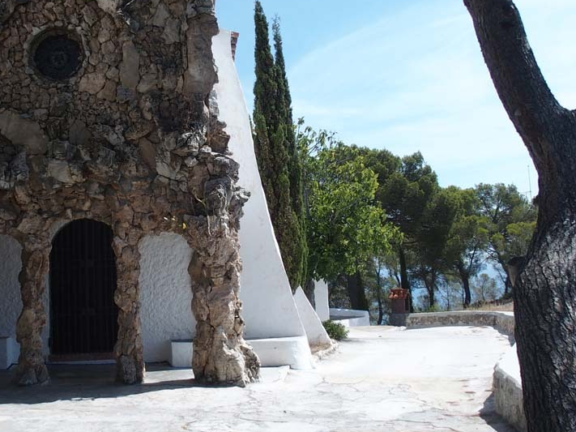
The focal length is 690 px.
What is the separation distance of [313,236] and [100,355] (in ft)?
32.5

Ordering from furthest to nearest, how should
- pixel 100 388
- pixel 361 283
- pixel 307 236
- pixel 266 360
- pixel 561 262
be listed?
pixel 361 283 > pixel 307 236 > pixel 266 360 > pixel 100 388 > pixel 561 262

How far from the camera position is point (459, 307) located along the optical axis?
4866 cm

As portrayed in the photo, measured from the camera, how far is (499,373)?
26.3 ft

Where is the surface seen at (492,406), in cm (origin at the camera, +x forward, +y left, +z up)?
(845, -234, -219)

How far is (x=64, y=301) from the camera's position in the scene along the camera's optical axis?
485 inches

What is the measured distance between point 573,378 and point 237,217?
7364 millimetres

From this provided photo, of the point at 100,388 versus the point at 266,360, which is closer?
the point at 100,388

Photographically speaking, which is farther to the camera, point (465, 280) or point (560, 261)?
point (465, 280)

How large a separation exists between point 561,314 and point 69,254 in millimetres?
9842

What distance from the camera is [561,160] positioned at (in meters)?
4.56

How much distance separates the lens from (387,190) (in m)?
35.8

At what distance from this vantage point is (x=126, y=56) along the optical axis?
1040 centimetres

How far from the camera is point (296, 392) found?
10.0 meters

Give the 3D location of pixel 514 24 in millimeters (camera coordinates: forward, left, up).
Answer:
(4867, -1551, 1319)

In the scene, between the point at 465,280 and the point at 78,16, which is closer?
the point at 78,16

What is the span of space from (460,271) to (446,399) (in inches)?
1129

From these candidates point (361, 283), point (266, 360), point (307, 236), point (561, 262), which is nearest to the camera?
point (561, 262)

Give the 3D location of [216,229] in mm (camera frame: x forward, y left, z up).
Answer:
(10346, 1073, -203)

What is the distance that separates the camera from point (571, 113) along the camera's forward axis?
15.4 feet

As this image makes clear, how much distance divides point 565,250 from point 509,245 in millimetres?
33035

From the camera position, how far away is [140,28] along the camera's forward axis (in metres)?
10.4

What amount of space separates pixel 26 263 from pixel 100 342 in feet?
9.51
